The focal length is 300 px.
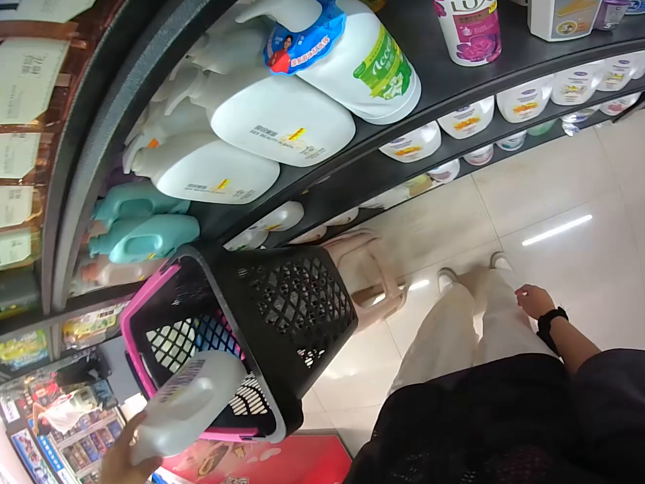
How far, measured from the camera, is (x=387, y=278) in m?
1.17

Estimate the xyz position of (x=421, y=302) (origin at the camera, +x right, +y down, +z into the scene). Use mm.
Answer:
(430, 263, 1236)

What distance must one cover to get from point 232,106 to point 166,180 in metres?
0.14

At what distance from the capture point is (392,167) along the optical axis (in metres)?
0.73

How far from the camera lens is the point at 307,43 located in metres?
0.21

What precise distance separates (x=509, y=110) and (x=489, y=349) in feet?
1.64

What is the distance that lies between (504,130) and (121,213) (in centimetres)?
83.2

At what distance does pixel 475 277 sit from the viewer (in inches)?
43.47

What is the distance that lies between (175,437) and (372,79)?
0.46 meters

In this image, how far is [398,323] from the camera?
1294 mm

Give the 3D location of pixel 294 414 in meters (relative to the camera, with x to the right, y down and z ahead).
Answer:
(-0.055, 0.280, 0.436)

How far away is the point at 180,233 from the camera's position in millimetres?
551

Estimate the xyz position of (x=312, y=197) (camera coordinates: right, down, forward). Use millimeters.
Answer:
(-30, -127, 846)

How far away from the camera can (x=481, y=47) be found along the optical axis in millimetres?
261

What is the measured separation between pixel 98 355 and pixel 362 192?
1.90 metres

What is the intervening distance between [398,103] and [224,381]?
1.421 feet

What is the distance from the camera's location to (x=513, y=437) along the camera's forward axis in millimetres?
233

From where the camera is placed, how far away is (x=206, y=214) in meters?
0.59
